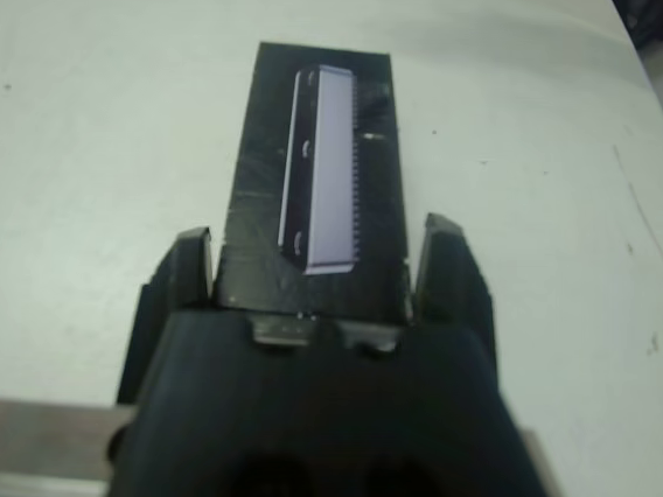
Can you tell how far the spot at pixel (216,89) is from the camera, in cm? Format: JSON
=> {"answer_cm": 18.7}
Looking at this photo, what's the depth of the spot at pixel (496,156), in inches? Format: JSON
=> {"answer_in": 8.1}
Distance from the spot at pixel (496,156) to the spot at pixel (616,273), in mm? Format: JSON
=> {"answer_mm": 84}
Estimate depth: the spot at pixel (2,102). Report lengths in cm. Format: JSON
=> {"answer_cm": 15.5}
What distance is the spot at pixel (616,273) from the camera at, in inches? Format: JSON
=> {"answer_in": 7.2}
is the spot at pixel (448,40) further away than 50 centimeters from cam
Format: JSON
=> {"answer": false}
